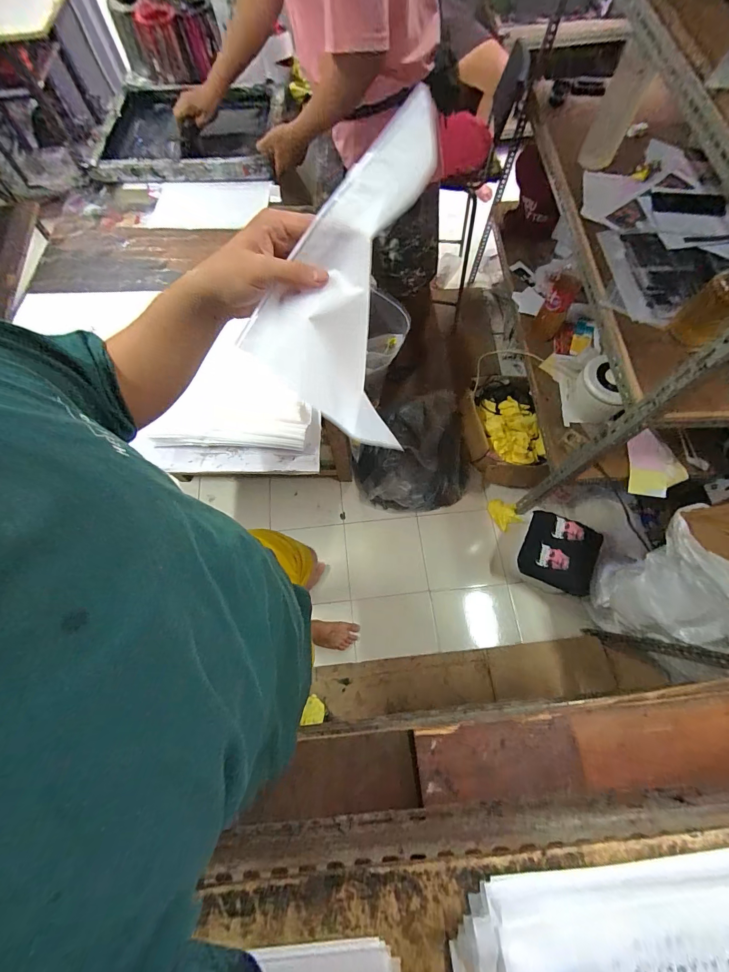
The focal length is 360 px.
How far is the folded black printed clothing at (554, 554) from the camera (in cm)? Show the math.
Edges: (522, 542), (595, 568)
Actual span: about 26.6 cm
Apparent span = sqrt((595 - 522)^2 + (568 - 542)^2) = 77 px
Distance from the camera = focal length * actual span / apparent span = 360 * 26.6 / 77 = 124.4 cm
